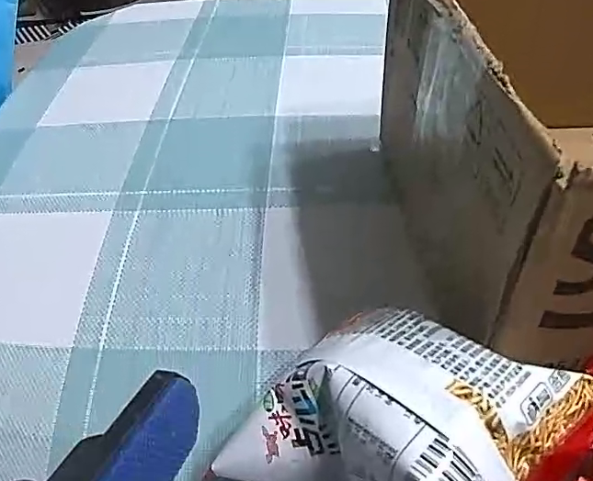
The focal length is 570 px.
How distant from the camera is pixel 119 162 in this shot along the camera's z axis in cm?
36.6

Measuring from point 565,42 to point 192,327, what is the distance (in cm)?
27.5

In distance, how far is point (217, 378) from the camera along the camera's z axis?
0.817 ft

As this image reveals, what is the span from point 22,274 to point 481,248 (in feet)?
0.813

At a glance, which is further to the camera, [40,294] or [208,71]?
[208,71]

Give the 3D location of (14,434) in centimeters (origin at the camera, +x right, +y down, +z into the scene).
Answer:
(-13.5, 8.8, 22.9)

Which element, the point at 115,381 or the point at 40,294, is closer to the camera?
the point at 115,381

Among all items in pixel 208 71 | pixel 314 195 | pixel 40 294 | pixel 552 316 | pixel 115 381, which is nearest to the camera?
pixel 552 316

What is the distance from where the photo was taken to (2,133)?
403 millimetres

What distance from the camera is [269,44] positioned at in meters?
0.478

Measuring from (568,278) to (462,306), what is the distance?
61 mm

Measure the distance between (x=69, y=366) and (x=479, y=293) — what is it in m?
0.191

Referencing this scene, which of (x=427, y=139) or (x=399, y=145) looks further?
(x=399, y=145)

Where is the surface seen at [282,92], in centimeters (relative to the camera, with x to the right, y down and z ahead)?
(-1.3, -11.0, 41.8)

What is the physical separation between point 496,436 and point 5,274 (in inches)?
10.75

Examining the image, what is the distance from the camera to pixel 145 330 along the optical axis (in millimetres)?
269

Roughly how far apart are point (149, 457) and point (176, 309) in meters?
0.184

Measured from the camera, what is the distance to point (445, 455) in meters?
0.142

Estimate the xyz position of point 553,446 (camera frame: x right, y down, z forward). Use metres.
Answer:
(0.082, 0.071, 0.167)

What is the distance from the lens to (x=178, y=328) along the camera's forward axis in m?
0.269

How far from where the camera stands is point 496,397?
15.7cm

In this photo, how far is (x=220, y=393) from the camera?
24.4cm

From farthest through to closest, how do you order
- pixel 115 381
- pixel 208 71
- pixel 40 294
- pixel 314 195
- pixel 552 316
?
pixel 208 71 > pixel 314 195 > pixel 40 294 > pixel 115 381 > pixel 552 316
